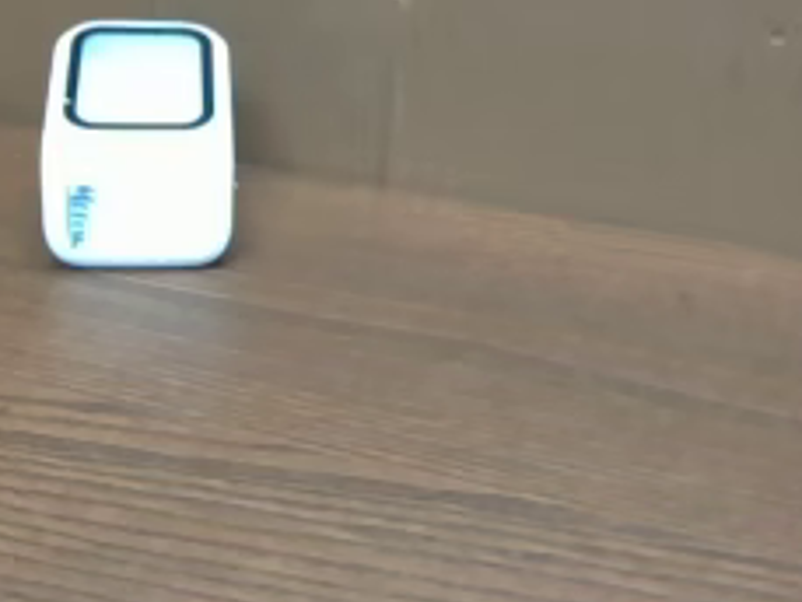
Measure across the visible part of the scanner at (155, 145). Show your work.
True size ≈ 9.1 cm
Endpoints: (40, 145), (236, 145)
Apparent size = 236 - 40 = 196 px
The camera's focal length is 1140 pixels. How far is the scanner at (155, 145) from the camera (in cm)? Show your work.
Distance = focal length × true size / apparent size = 1140 × 9.1 / 196 = 52.9 cm
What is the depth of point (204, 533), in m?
0.382
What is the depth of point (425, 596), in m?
0.360
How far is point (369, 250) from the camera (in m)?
0.584
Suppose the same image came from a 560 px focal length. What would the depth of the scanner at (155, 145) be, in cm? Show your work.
Distance = focal length × true size / apparent size = 560 × 9.1 / 196 = 26.0 cm
